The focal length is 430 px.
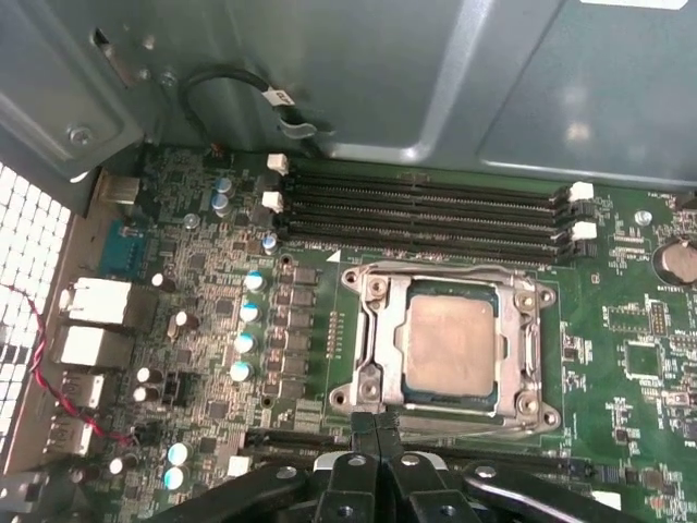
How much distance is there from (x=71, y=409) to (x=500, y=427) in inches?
6.74

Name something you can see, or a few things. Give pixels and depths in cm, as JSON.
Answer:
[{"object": "green motherboard", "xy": [637, 361], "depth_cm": 19.9}, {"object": "cpu cover", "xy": [533, 344], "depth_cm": 19.4}]

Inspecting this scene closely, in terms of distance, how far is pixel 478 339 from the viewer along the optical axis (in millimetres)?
193

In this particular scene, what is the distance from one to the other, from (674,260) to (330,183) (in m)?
0.172

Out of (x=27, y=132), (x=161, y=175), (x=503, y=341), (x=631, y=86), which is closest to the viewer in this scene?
(x=27, y=132)

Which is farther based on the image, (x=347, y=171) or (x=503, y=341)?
(x=347, y=171)

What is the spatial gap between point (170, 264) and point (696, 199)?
265 millimetres

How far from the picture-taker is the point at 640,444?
7.45 inches

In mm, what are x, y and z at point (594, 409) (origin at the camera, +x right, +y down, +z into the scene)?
(112, 64, 193)

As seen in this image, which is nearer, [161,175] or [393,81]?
[393,81]

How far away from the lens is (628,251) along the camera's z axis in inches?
8.45

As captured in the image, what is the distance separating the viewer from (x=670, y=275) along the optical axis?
0.675 feet

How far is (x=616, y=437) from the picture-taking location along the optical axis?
189 millimetres

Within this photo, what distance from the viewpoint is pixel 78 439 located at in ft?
0.564

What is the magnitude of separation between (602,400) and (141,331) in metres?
0.210

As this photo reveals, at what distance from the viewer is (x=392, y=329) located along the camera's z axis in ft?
0.638

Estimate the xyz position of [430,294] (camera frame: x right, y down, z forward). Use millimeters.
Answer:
(40, 13, 203)

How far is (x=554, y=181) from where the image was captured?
0.735 ft
